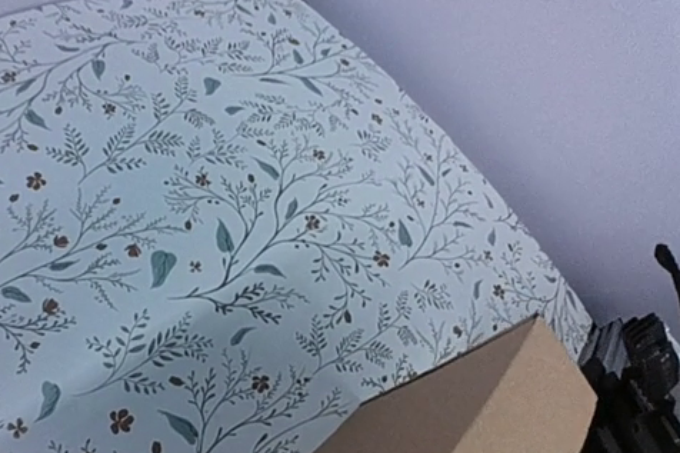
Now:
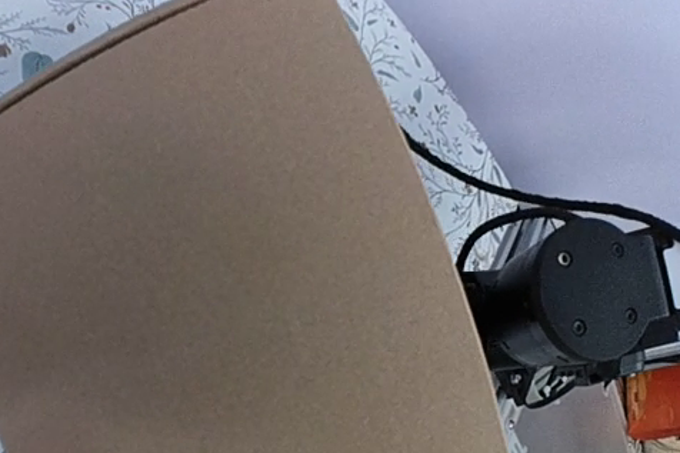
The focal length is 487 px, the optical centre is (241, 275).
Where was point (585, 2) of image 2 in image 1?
[636, 119]
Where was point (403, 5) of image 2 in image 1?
[473, 143]
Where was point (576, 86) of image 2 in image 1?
[637, 202]
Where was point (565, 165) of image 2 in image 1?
[634, 277]
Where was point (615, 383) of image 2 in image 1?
out of view
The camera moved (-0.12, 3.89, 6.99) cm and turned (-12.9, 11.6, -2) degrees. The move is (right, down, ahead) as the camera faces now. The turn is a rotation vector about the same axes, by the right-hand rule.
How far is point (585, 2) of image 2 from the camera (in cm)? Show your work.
In image 1: (636, 119)
Lens distortion: too large to triangulate
Depth ≈ 40.6 cm
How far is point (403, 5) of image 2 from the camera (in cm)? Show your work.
In image 1: (473, 143)
Lens distortion: too large to triangulate
Depth ≈ 55.8 cm
